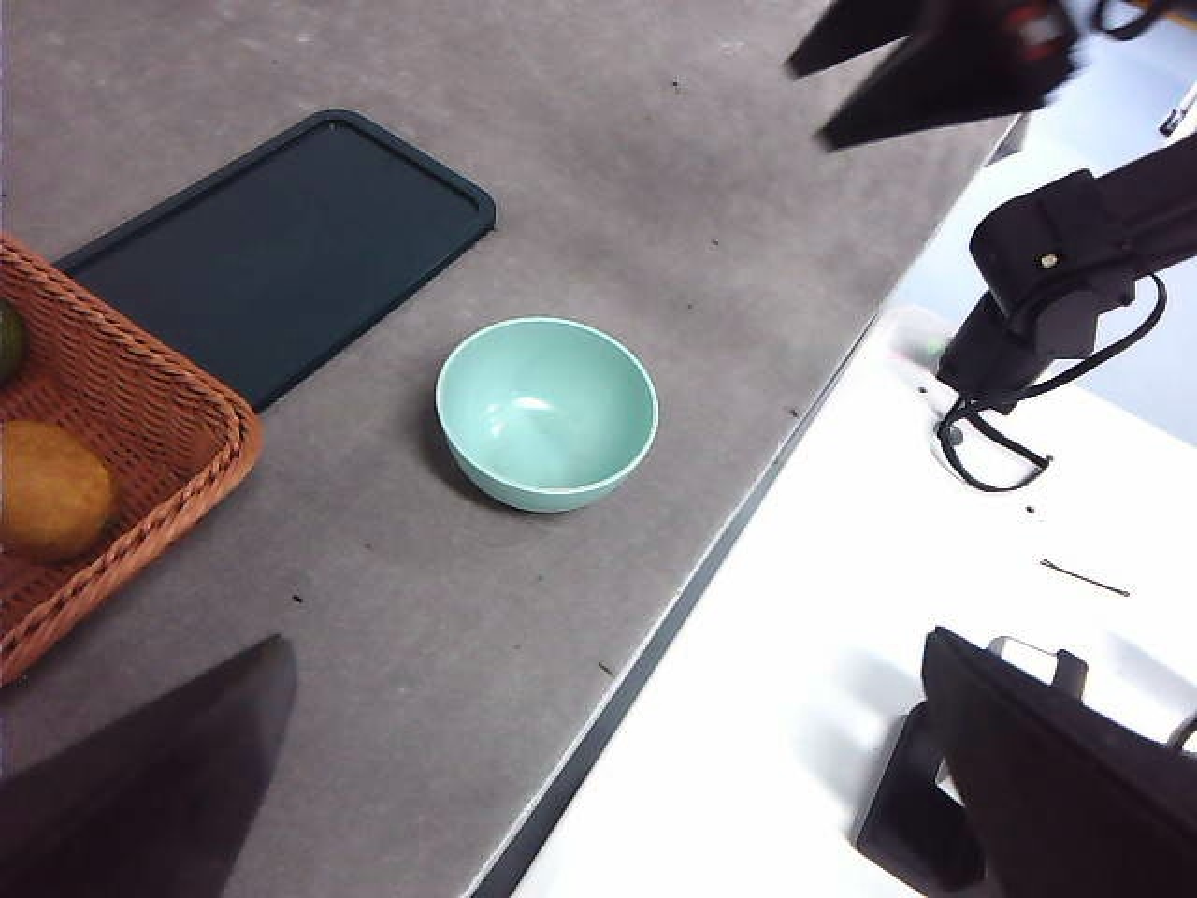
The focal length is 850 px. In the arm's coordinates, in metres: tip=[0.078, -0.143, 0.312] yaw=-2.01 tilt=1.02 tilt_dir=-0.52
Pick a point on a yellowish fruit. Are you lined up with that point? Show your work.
Yellowish fruit: pixel (10, 343)
Spot straight below the gripper: below the picture
Offset right in the picture ≈ -0.280 m
Offset up in the picture ≈ 0.256 m
Picture right, in the arm's axes = (cos(yaw), sin(yaw)) = (cos(-2.01), sin(-2.01)) = (-0.425, -0.905)
Picture up, in the arm's axes = (-sin(yaw), cos(yaw)) = (0.905, -0.425)
Move = offset right · picture right + offset up · picture up = -0.280 · (-0.425, -0.905) + 0.256 · (0.905, -0.425) = (0.351, 0.145) m
New position = tip + move = (0.078, -0.143) + (0.351, 0.145) = (0.429, 0.002) m
Length of the move = √(0.351² + 0.145²) = 0.380 m
Lined up (within 0.02 m)? 0.380 ≥ 0.02, so no
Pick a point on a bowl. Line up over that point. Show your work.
Bowl: pixel (547, 410)
Spot straight below the gripper: below the picture
Offset right in the picture ≈ -0.006 m
Offset up in the picture ≈ 0.281 m
Picture right, in the arm's axes = (cos(yaw), sin(yaw)) = (cos(-2.01), sin(-2.01)) = (-0.425, -0.905)
Picture up, in the arm's axes = (-sin(yaw), cos(yaw)) = (0.905, -0.425)
Move = offset right · picture right + offset up · picture up = -0.006 · (-0.425, -0.905) + 0.281 · (0.905, -0.425) = (0.257, -0.114) m
New position = tip + move = (0.078, -0.143) + (0.257, -0.114) = (0.335, -0.257) m
Length of the move = √(0.257² + (-0.114)²) = 0.281 m
Lined up before the move (within 0.02 m)? 0.281 ≥ 0.02, so no
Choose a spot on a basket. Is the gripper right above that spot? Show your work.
Basket: pixel (133, 451)
Spot straight below the gripper: below the picture
Offset right in the picture ≈ -0.220 m
Offset up in the picture ≈ 0.221 m
Picture right, in the arm's axes = (cos(yaw), sin(yaw)) = (cos(-2.01), sin(-2.01)) = (-0.425, -0.905)
Picture up, in the arm's axes = (-sin(yaw), cos(yaw)) = (0.905, -0.425)
Move = offset right · picture right + offset up · picture up = -0.220 · (-0.425, -0.905) + 0.221 · (0.905, -0.425) = (0.294, 0.105) m
New position = tip + move = (0.078, -0.143) + (0.294, 0.105) = (0.372, -0.038) m
Length of the move = √(0.294² + 0.105²) = 0.312 m
Lined up (within 0.02 m)? 0.312 ≥ 0.02, so no
